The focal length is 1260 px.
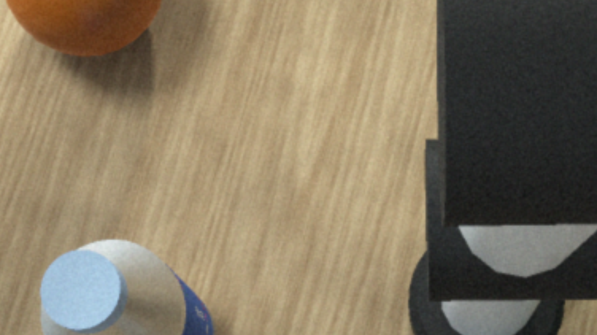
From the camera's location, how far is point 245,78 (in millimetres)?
648

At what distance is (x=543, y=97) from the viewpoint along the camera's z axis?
214mm

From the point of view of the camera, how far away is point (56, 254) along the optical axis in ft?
2.07

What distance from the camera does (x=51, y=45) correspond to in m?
0.62
